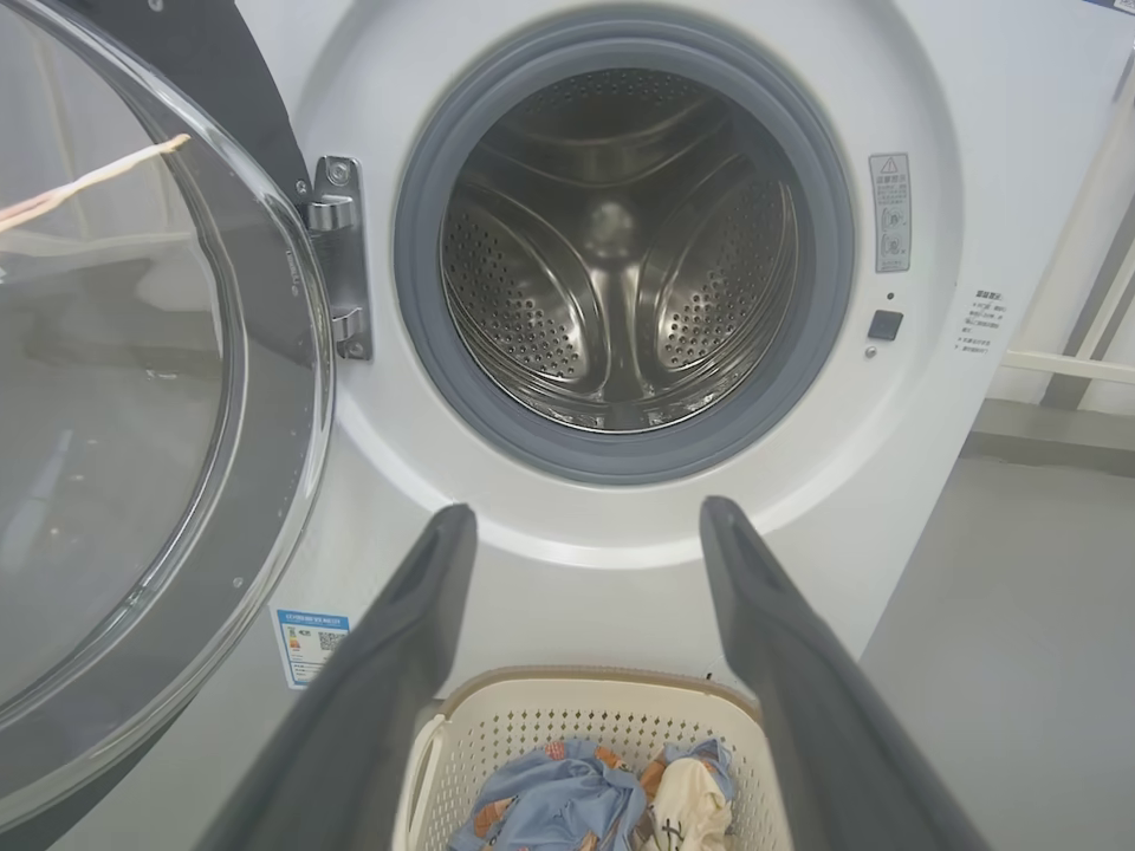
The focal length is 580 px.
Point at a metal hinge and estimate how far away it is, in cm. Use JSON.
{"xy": [333, 210], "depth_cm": 37.2}
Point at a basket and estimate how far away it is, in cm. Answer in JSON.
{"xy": [523, 707], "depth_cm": 52.6}
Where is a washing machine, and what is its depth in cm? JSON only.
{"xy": [596, 273], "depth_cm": 75.1}
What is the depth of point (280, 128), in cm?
31.3
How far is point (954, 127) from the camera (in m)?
0.36
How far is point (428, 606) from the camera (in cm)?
8.4
